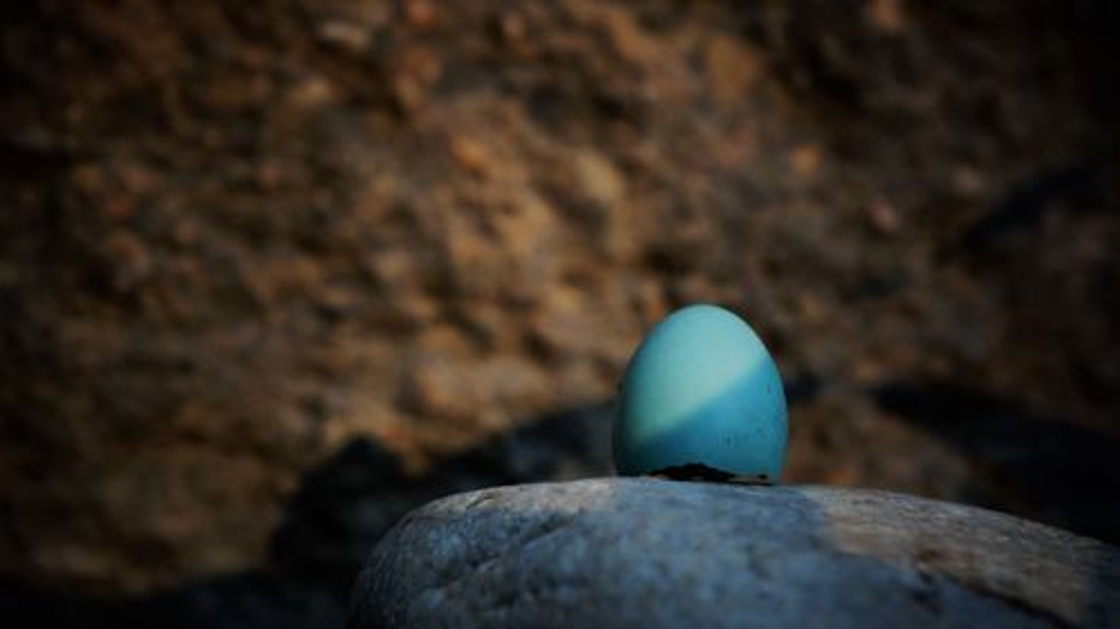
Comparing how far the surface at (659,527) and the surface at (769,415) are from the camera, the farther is the surface at (769,415).
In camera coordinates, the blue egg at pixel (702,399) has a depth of 120 millimetres.
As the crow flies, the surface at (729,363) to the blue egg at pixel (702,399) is 6 millimetres.
